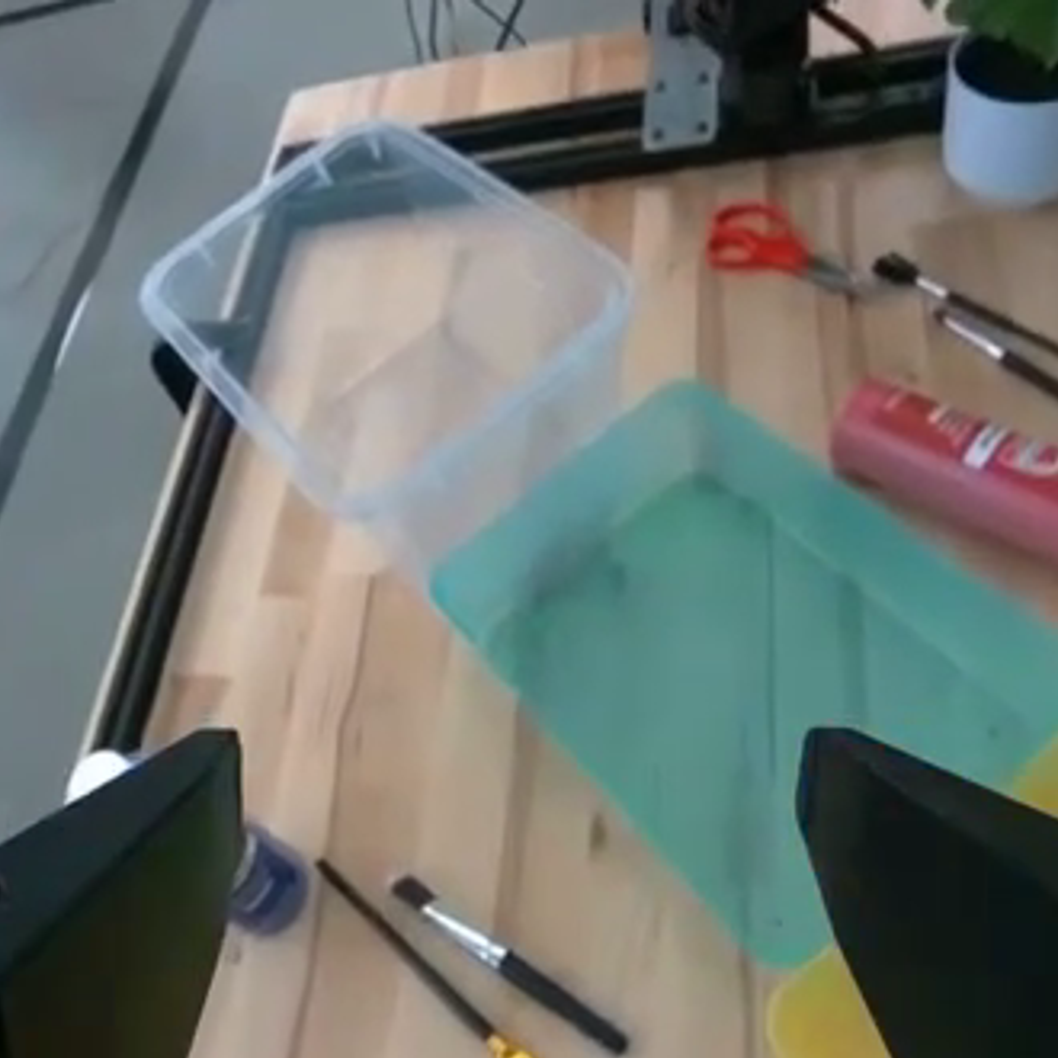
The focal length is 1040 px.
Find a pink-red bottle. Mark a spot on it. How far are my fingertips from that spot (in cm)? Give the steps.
Where the fingertips would meet: at (528, 768), depth ≈ 11.0 cm
Pink-red bottle: at (931, 453), depth ≈ 51.4 cm
Forward = object depth − fingertip depth = 51.4 − 11.0 = 40.4 cm
Right of the fingertips ≈ 23.8 cm
Down from the fingertips ≈ -8.5 cm
Total distance = √(forward² + right² + down²) = √(40.4² + 23.8² + (-8.5)²) = 47.7 cm
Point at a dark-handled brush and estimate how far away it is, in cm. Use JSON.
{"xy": [411, 892], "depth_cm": 52.0}
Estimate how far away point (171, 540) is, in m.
0.680
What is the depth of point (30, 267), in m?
2.498
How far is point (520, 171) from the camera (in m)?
0.759
